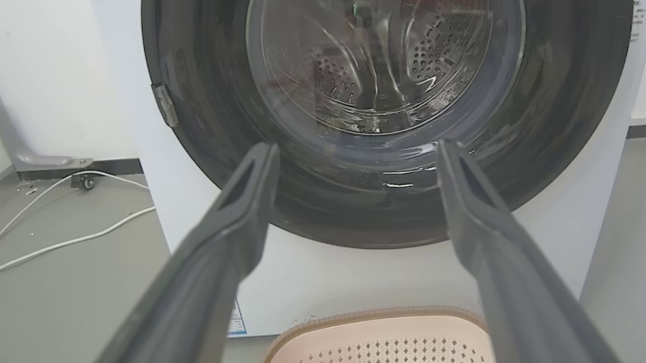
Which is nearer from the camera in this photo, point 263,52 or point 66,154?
point 263,52

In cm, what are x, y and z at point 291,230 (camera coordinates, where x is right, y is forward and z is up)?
(-3.8, 51.1, -5.9)

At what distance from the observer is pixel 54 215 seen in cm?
110.1

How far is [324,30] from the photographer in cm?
44.7

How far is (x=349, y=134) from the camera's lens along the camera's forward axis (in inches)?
20.37

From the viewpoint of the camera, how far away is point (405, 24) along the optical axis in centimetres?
43.7

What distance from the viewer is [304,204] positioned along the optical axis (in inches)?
19.21

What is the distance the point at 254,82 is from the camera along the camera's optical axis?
0.458 m

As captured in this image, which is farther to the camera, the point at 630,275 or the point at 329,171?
the point at 630,275

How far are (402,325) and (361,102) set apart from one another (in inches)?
11.76

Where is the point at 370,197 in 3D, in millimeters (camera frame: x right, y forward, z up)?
(57, 484, -19)

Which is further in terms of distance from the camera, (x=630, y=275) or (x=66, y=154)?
(x=66, y=154)

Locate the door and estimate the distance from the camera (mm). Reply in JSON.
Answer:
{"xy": [582, 59], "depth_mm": 373}

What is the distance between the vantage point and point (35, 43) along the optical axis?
1.029 metres

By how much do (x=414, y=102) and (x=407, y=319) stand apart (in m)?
0.285

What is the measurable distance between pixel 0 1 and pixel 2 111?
30.3 cm

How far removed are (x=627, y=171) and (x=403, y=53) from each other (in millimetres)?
863

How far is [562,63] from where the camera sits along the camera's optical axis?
380 mm
